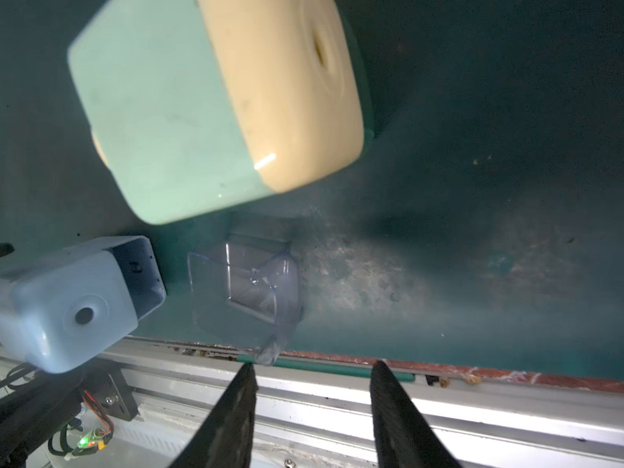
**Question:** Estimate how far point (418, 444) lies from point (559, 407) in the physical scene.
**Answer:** Around 11.8 cm.

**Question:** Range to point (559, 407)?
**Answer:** Around 12.8 cm.

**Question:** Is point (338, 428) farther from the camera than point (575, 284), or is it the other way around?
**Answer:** Point (338, 428).

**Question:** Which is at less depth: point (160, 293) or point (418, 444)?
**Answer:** Point (418, 444).

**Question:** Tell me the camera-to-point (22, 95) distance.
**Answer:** Around 20.3 cm.

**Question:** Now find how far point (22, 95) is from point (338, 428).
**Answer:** Around 34.1 cm.

